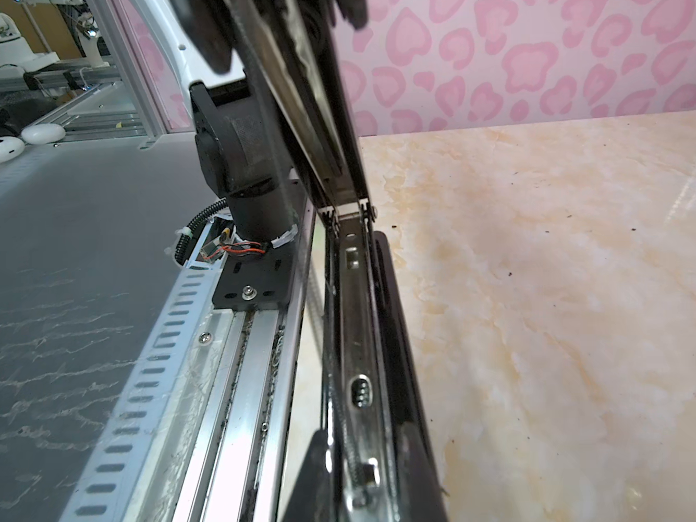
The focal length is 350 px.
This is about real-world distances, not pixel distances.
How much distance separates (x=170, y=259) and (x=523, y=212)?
0.389 metres

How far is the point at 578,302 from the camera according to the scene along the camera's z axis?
0.294 metres

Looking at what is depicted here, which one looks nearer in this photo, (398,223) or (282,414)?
(282,414)

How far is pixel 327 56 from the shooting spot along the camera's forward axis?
8.1cm

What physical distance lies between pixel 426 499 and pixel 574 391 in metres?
0.236

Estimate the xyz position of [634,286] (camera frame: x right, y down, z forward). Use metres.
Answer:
(0.252, 0.021, 0.300)

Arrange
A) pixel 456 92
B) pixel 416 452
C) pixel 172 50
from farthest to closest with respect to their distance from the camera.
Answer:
pixel 456 92 > pixel 172 50 > pixel 416 452

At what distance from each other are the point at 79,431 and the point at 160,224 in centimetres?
23.2

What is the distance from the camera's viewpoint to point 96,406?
0.890ft

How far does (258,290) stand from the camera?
1.072ft

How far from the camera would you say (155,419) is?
26.0cm

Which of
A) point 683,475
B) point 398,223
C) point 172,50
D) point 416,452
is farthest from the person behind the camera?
point 398,223

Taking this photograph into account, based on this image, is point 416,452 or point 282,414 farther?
point 282,414

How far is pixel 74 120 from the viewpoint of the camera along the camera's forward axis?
0.712 m

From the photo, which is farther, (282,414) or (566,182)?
(566,182)

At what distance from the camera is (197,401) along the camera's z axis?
0.267 m

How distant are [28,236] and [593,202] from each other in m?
0.664

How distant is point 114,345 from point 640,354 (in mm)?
420

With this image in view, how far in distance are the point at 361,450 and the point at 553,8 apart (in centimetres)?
67.2

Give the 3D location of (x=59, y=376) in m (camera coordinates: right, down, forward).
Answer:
(-0.231, 0.086, 0.293)

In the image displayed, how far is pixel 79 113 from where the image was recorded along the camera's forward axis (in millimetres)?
743

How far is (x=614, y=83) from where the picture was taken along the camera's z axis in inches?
22.82

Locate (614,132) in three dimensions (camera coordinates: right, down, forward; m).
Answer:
(0.393, -0.178, 0.495)
